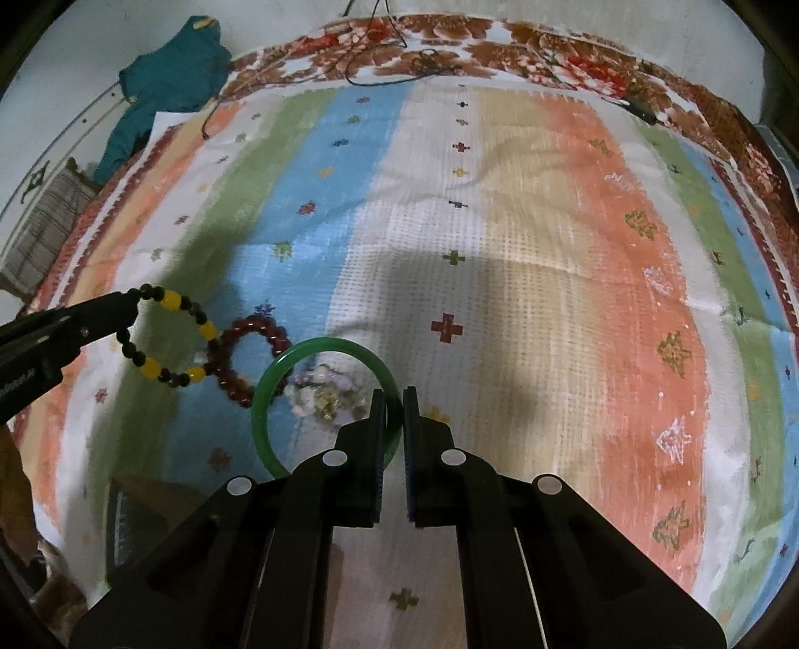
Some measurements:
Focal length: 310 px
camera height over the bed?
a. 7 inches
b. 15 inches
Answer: a
